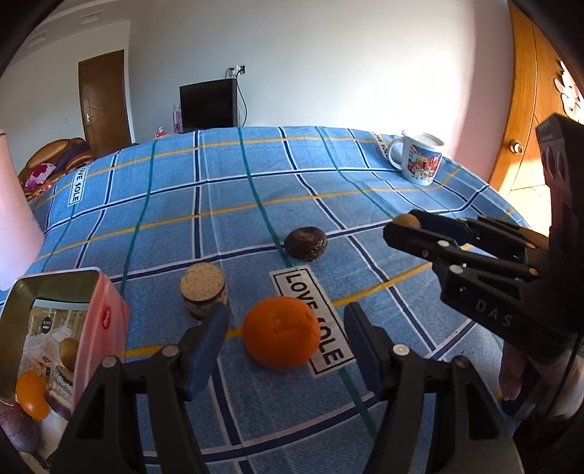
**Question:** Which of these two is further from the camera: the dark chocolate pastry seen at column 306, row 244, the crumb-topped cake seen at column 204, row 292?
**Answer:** The dark chocolate pastry

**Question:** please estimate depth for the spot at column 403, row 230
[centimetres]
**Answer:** Approx. 12.9 cm

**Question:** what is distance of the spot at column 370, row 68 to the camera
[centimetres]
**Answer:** Approx. 81.5 cm

